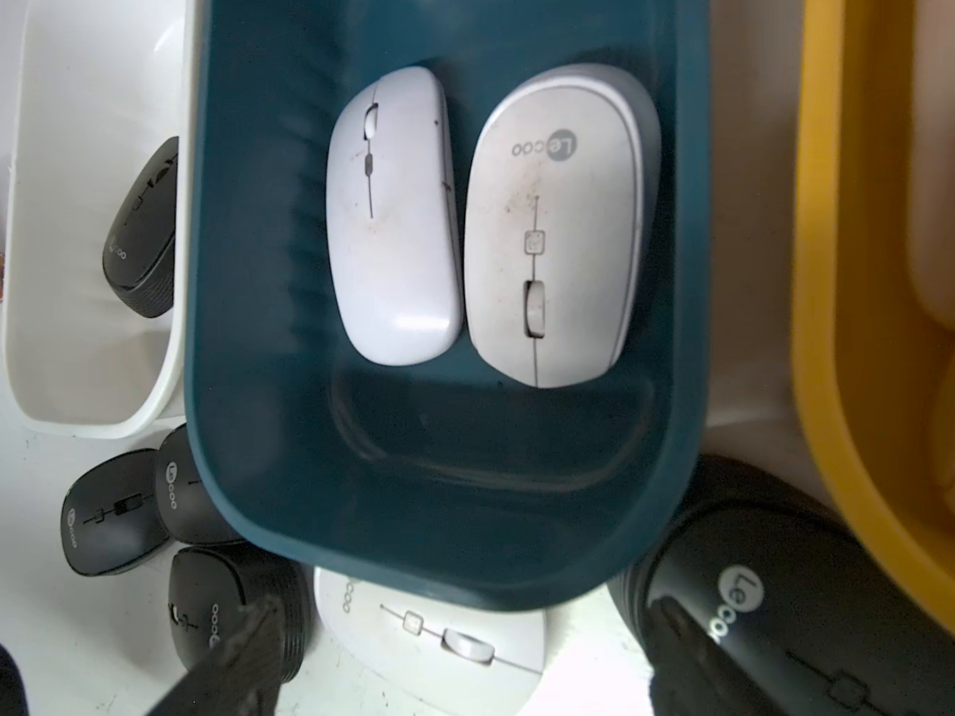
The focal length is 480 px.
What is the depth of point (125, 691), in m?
0.29
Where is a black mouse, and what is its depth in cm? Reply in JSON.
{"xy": [819, 631], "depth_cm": 10.8}
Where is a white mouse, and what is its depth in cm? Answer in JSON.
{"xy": [436, 645], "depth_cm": 15.9}
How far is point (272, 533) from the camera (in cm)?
14.1
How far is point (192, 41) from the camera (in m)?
0.18
